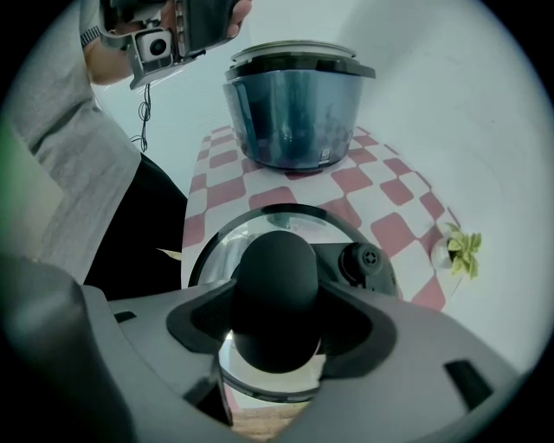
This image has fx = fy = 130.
Is it the spot at (396, 191) or the pressure cooker pot at (294, 105) that's closer to the camera?
=> The pressure cooker pot at (294, 105)
what is distance of the spot at (262, 138) to the camera
Report lengths in meters.
=> 0.194 m
How far away from the viewer does the spot at (195, 229) sit in meters?
=> 0.213 m
The spot at (336, 156) — depth in meters?
=> 0.219 m
In this picture, how far from the camera is the spot at (250, 177) in meters?
=> 0.268 m
hey which is further back, the spot at (275, 283) or the spot at (273, 146)
=> The spot at (273, 146)
Work out how far the spot at (336, 156) is from the pressure cooker pot at (294, 105). Report lengths in meters.
=> 0.122 m
